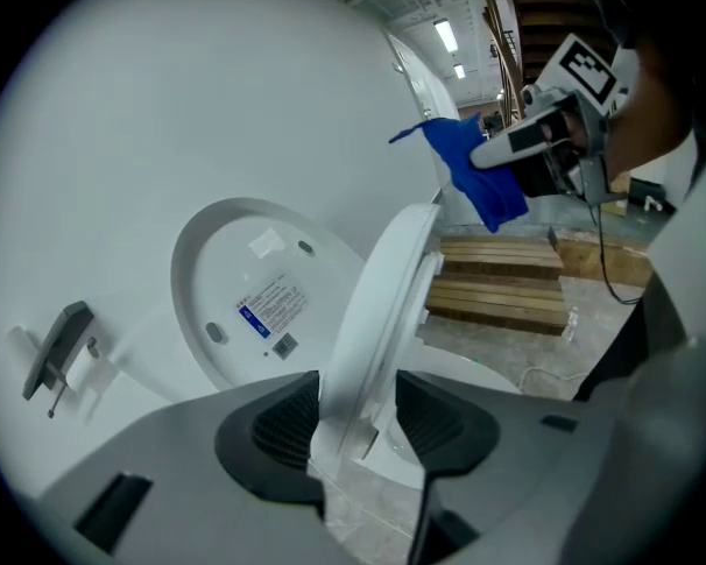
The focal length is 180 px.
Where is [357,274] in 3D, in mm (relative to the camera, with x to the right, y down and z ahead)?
(11, -22, 467)

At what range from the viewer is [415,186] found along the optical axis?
4.077 feet

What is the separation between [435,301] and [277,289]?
991mm

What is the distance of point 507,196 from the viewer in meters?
0.122

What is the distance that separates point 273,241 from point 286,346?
23.3 centimetres

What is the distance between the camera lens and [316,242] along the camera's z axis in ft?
1.379

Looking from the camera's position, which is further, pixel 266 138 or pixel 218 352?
pixel 266 138

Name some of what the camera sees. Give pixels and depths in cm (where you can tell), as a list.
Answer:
- toilet seat [387,284]
- raised lid [245,303]: 31.5 cm

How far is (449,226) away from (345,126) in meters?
1.092

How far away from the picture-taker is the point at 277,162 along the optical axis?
46.4 centimetres

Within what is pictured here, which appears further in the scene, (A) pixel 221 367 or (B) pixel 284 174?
(B) pixel 284 174

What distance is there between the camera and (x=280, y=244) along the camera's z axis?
375 millimetres

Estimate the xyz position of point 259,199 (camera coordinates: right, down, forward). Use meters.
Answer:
(-0.190, -0.168, 0.315)

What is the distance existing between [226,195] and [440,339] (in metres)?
1.184

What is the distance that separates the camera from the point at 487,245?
107.8cm

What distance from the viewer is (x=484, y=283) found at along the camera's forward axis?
97.8cm

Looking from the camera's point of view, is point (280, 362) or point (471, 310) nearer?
point (280, 362)

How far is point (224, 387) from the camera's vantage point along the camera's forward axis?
0.219 metres
